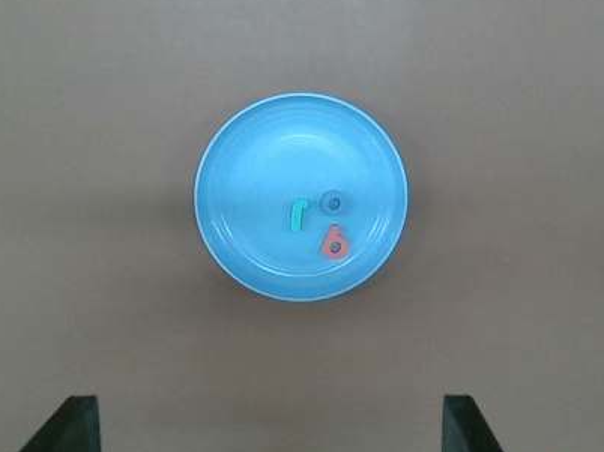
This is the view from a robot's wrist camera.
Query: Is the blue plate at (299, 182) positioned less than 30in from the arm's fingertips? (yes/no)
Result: Yes.
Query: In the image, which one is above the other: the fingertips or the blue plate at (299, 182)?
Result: The blue plate at (299, 182).
